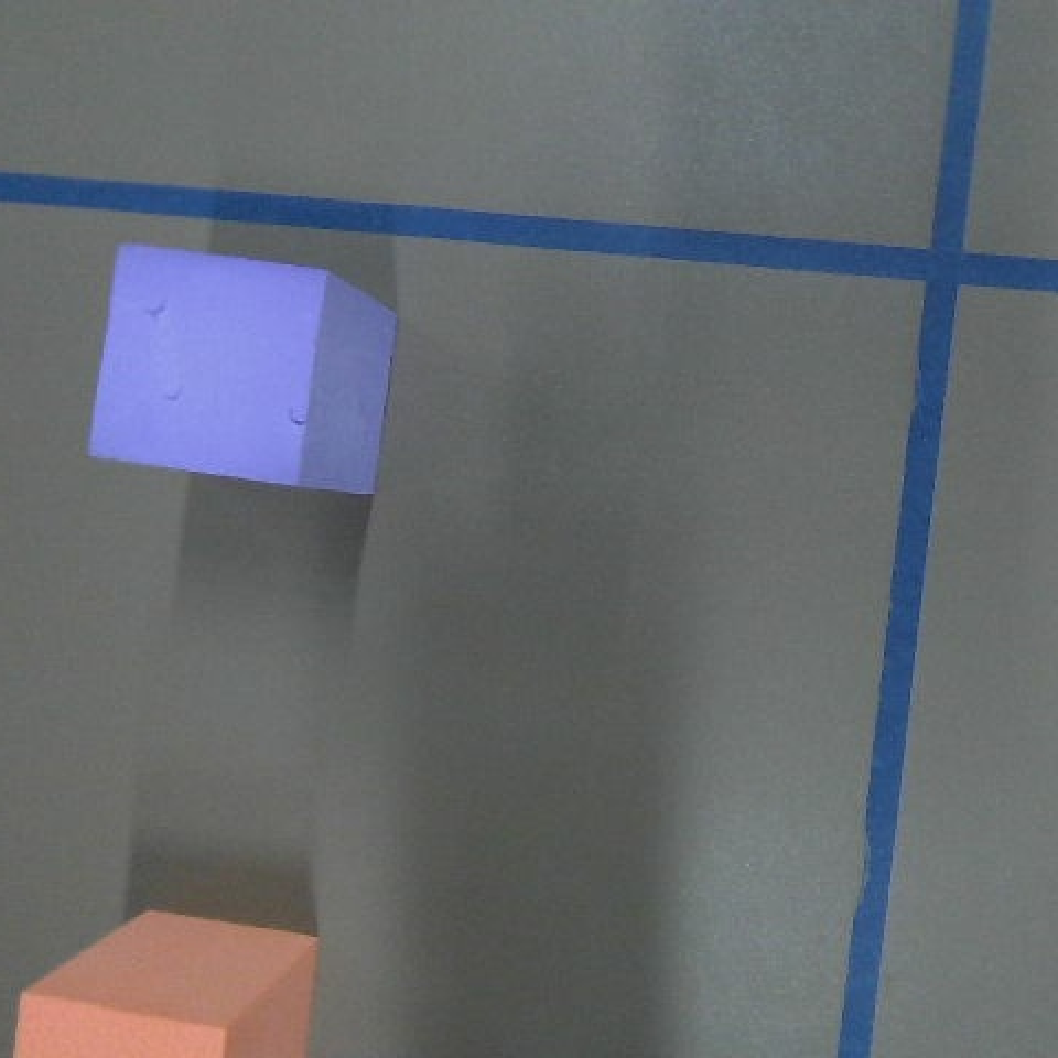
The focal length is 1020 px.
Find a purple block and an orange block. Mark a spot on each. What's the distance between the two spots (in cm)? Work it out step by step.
Purple block: pixel (234, 364), depth ≈ 27.6 cm
Orange block: pixel (159, 992), depth ≈ 28.3 cm
Gap across the image ≈ 17.6 cm
Depth gap = 28.3 − 27.6 = 0.7 cm
Distance = √(gap across the image² + depth gap²) = √(17.6² + 0.7²) = 17.6 cm
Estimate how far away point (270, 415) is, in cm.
27.5
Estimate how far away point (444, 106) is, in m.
0.336
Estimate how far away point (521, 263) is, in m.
0.334
